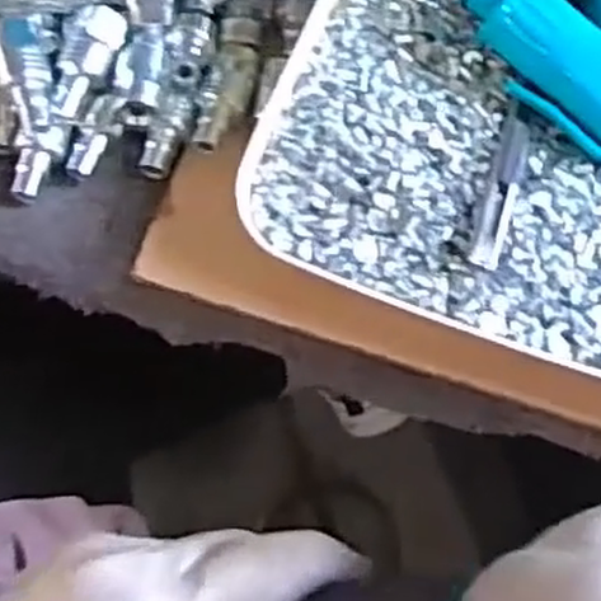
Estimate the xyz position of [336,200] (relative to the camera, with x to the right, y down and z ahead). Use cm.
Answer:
(1.4, -3.9, 36.8)

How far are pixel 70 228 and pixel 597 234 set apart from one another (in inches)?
8.61

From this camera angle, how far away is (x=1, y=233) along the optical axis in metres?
0.420

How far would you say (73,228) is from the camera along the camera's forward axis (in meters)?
0.418

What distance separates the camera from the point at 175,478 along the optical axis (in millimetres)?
937

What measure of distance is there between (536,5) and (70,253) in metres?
0.217

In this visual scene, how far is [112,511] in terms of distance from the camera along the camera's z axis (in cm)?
58.1

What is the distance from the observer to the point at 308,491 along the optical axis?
3.117 ft

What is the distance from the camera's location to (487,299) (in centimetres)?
35.5

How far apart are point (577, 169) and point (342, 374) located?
12.8 cm

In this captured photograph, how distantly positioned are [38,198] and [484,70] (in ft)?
0.639

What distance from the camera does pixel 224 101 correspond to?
0.420 meters

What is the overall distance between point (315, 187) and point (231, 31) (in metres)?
0.106

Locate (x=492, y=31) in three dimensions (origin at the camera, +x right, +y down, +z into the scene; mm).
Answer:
(72, -102, 354)

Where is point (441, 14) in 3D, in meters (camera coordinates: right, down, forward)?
(0.059, -0.119, 0.392)

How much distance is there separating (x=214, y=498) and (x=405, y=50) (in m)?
0.642

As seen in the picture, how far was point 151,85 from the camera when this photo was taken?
1.320 feet

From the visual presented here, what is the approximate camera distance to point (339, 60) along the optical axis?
380 mm
